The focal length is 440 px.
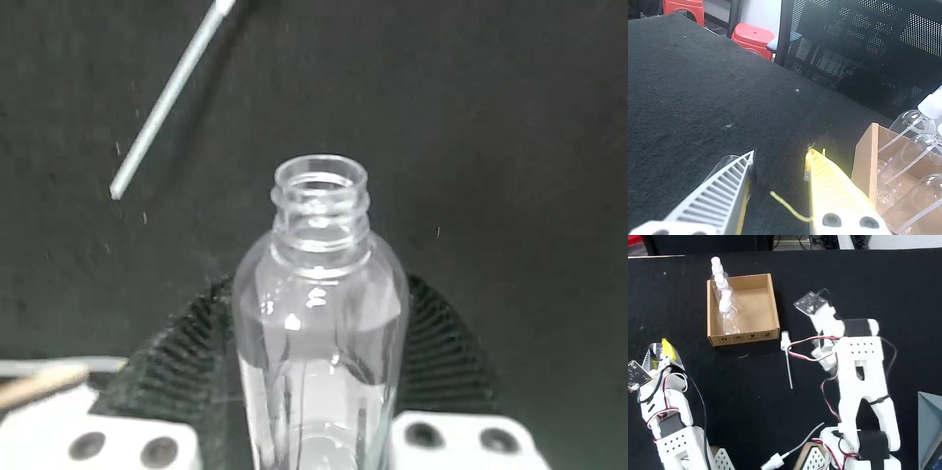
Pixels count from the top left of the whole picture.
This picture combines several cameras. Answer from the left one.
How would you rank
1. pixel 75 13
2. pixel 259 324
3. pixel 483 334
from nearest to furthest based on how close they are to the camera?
pixel 259 324, pixel 75 13, pixel 483 334

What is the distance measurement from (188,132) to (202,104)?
14 millimetres

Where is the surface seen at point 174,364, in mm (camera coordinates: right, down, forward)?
(-29, 29, 96)

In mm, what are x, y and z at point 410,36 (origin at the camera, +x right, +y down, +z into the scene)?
(43, -81, 187)

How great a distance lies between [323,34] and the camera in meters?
0.184

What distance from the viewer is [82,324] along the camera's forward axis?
0.220 m

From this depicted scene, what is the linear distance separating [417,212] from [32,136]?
0.174 m

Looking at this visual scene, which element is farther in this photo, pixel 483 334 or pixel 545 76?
pixel 483 334

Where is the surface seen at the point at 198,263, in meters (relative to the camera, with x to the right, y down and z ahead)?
(-0.053, 0.015, 0.214)

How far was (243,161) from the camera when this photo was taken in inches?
7.84

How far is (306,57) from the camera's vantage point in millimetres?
187

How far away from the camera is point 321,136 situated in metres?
0.198

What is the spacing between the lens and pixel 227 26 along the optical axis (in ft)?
0.593

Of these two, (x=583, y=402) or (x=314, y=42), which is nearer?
(x=314, y=42)

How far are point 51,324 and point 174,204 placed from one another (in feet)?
0.289

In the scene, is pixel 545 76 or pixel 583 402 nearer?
pixel 545 76

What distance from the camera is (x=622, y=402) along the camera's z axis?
0.259 metres

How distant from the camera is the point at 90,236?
206 mm

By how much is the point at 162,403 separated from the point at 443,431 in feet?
0.172

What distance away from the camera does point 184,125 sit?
0.193 meters

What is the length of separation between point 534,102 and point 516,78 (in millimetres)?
14

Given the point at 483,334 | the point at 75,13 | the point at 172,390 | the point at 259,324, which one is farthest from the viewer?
the point at 483,334

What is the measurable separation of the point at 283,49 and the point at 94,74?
0.257 feet
